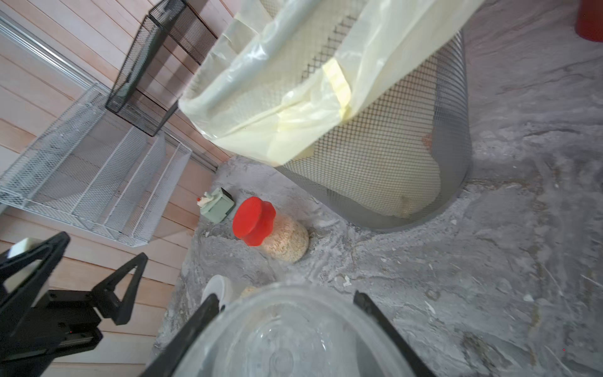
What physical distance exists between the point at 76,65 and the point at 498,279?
1026 millimetres

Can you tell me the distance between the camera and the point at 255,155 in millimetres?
162

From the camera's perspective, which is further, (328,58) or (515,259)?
(515,259)

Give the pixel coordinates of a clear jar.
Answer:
(286, 336)

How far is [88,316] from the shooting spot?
0.789ft

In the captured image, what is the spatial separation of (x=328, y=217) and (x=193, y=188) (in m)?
0.642

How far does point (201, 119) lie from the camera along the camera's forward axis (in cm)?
16.1

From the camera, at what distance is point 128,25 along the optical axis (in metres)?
0.528

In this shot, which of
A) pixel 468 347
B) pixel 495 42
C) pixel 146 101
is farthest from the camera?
pixel 146 101

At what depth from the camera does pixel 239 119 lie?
5.80 inches

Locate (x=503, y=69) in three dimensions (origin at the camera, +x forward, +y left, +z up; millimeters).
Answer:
(308, -315, 159)

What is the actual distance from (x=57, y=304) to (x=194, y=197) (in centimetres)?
63.5

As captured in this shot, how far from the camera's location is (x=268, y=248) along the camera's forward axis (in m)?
0.329

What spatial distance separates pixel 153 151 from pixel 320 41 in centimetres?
73.0

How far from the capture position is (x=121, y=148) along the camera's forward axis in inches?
24.33

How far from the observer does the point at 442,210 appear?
0.272 m

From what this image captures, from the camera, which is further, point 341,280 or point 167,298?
point 167,298

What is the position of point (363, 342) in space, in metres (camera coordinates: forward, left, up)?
(0.079, -0.028, -0.055)
